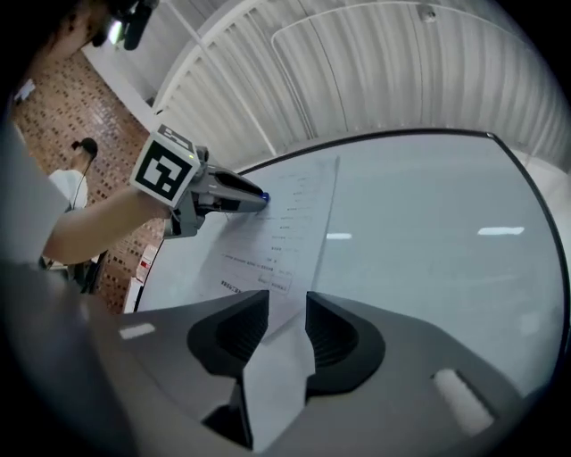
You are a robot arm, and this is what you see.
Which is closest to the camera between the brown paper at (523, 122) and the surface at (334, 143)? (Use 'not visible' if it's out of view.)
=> not visible
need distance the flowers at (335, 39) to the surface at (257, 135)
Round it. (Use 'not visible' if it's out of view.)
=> not visible
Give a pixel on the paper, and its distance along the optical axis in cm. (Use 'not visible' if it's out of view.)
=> (285, 223), 18 cm
